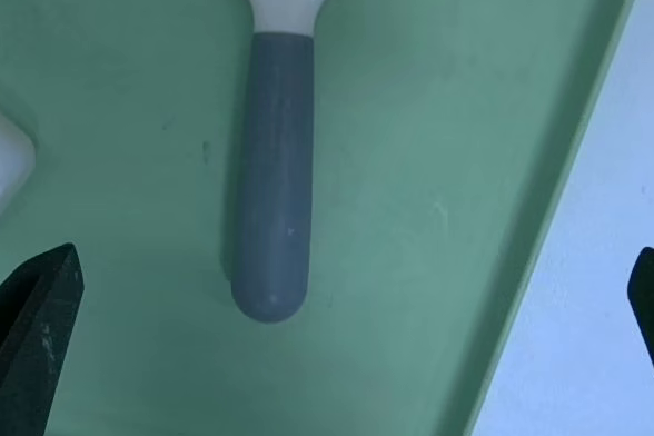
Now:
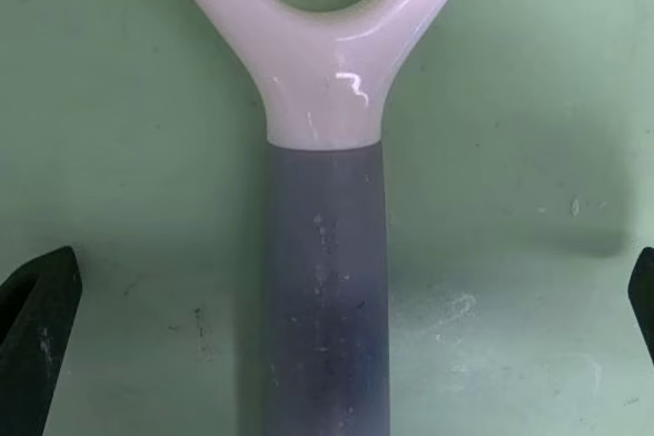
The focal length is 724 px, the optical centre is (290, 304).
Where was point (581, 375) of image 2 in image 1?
[433, 212]
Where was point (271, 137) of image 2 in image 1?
[255, 30]
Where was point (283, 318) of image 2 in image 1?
[253, 128]
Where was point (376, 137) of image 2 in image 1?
[311, 34]
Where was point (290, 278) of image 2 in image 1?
[259, 103]
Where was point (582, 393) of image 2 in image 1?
[435, 225]
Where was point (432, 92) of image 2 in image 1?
[342, 22]
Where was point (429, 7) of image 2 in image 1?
out of view
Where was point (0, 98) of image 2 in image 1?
[115, 4]
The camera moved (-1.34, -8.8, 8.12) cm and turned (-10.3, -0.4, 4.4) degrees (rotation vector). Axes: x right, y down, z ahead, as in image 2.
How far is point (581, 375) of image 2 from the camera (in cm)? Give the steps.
Same point in image 1: (433, 212)
Lens distortion: small
Without the rotation = (433, 212) rotated by (10.3, 0.4, -4.4) degrees = (431, 63)
Shift in y = 63 - 375 = -312 px
Pixels from centre = 63 - 304 = -241 px
Depth = (focal length * move down - pixels from centre * move ahead) / shift = (724 * (-8.8) - (-241) * 8.12) / (-312) = (-6371.2 - (-1956.92)) / (-312) = -4414.28 / (-312) = 14.1 cm
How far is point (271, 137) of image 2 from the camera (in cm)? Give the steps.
Same point in image 1: (255, 30)
Lens distortion: small
Without the rotation = (255, 30) rotated by (10.3, 0.4, -4.4) degrees = (229, -127)
Shift in y = -127 - 137 = -264 px
Pixels from centre = -127 - 304 = -431 px
Depth = (focal length * move down - pixels from centre * move ahead) / shift = (724 * (-8.8) - (-431) * 8.12) / (-264) = (-6371.2 - (-3499.72)) / (-264) = -2871.48 / (-264) = 10.9 cm
